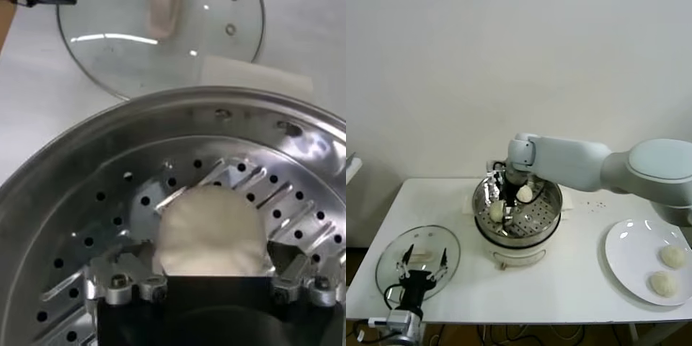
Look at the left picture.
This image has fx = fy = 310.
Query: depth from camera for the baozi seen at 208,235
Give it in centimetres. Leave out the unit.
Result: 22.5
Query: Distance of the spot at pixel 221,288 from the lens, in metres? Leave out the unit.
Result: 0.153
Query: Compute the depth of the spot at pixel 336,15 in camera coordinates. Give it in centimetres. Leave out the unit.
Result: 45.8
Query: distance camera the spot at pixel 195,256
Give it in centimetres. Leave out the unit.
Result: 21.9
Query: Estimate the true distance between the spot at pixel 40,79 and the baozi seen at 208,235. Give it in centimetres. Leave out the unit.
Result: 31.8
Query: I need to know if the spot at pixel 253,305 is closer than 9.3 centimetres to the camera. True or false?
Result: false
